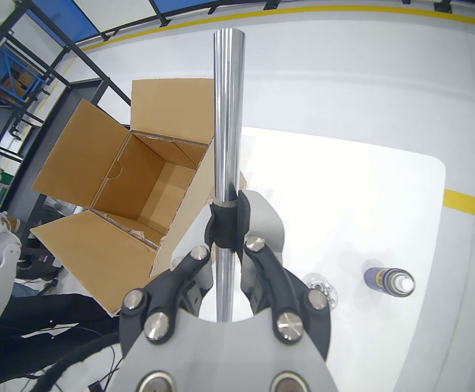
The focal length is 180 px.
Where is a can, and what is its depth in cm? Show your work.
Location: (389, 282)
Edges: (388, 294), (390, 268)
Apparent size = sqrt((390 - 388)^2 + (294 - 268)^2) = 26 px
Actual size: about 3.9 cm
Depth = focal length * actual size / apparent size = 180 * 3.9 / 26 = 27.0 cm
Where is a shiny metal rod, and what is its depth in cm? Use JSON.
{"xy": [227, 111], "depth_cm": 9.7}
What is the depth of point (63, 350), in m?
0.738
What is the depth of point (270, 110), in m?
1.303
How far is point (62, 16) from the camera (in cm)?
226.0
